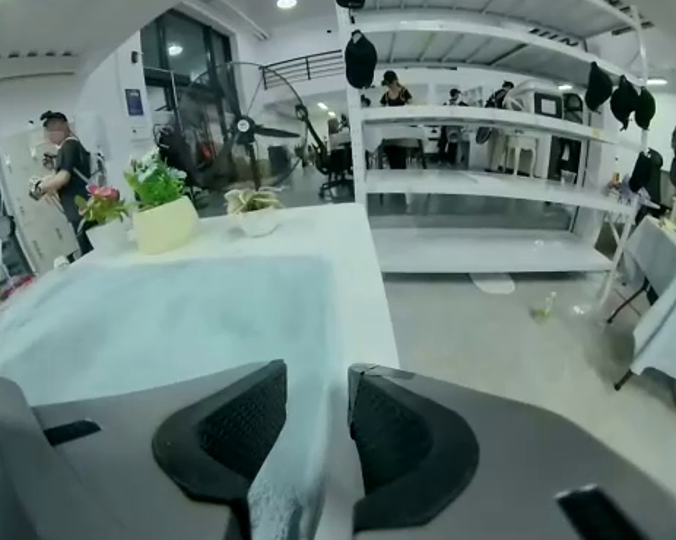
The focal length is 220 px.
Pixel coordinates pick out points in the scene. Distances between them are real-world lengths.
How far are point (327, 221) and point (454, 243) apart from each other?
1.406 metres

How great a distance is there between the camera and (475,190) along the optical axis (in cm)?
98.4

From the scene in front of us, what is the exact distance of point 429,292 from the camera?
1281mm

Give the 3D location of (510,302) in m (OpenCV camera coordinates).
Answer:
(1.020, 0.202, 1.140)

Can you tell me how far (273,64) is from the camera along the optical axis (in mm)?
4943

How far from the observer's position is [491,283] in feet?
4.263

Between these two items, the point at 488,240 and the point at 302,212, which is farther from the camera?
the point at 488,240

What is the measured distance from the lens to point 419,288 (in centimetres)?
131.7

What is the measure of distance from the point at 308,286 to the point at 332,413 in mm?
120

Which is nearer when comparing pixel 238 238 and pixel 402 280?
pixel 238 238

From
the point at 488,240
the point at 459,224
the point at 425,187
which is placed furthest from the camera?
the point at 459,224

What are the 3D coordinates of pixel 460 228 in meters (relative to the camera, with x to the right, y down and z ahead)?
(1.005, -0.329, 1.677)

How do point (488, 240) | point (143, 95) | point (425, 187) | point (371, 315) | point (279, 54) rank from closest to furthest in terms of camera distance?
1. point (371, 315)
2. point (425, 187)
3. point (488, 240)
4. point (143, 95)
5. point (279, 54)

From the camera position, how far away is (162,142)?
8.643 ft

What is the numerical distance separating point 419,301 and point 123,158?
3.924m

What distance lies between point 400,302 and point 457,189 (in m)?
0.676

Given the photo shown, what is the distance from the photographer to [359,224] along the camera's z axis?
337 mm

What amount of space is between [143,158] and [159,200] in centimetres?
7.9

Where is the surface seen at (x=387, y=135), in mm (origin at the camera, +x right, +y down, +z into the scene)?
(482, -1251, 1839)

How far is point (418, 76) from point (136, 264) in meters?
7.322

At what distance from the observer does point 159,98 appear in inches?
106.79

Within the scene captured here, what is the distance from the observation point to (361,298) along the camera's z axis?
19.0 cm
